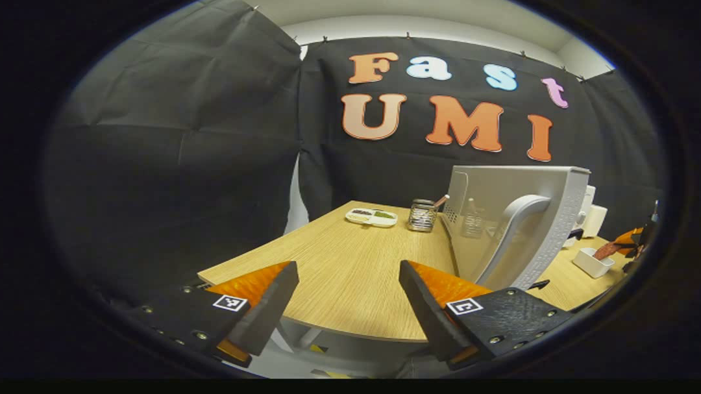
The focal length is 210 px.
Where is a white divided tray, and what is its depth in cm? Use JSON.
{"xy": [372, 215], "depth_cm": 70.5}
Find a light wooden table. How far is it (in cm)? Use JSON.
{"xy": [352, 270], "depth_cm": 35.1}
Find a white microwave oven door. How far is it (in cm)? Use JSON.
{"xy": [515, 232], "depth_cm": 17.3}
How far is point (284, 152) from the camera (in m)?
1.022
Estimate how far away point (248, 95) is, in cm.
79.0
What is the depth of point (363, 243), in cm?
48.5
